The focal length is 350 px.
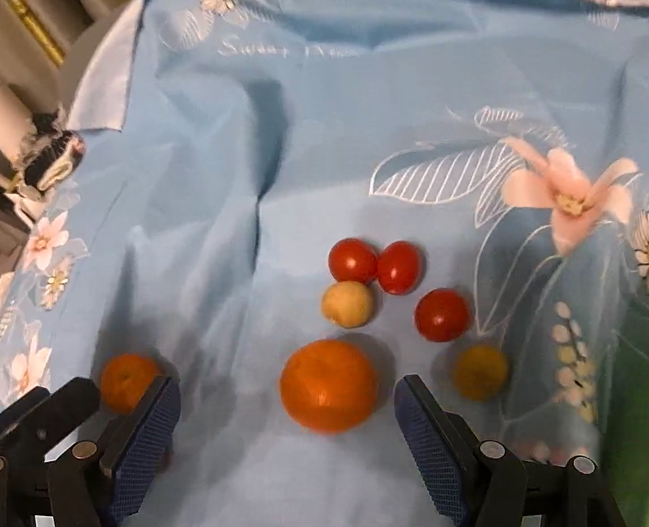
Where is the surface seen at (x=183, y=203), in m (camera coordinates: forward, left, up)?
(0.269, 0.115, 0.051)

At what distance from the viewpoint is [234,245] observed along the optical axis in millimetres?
223

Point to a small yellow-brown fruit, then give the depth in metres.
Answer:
(480,372), 0.140 metres

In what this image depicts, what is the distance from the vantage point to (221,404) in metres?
0.187

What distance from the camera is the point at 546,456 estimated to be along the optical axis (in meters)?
0.105

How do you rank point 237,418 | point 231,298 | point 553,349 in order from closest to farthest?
point 553,349 < point 237,418 < point 231,298

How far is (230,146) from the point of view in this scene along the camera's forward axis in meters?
0.266

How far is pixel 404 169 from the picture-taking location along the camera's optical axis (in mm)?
205

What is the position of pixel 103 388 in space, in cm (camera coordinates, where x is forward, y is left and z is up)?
(17.7, 13.7, -7.7)

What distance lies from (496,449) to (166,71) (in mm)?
470

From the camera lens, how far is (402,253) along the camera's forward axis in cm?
18.5

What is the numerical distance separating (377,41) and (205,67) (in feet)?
0.703

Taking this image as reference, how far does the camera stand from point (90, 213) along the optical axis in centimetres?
35.5

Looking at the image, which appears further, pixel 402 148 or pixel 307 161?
pixel 307 161

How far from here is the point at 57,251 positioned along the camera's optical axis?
33.9cm

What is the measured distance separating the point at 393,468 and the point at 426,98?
29.1 centimetres

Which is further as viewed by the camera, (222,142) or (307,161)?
(222,142)

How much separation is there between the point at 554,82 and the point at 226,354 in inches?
14.67

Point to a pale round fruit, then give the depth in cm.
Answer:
(347,304), 17.9 cm
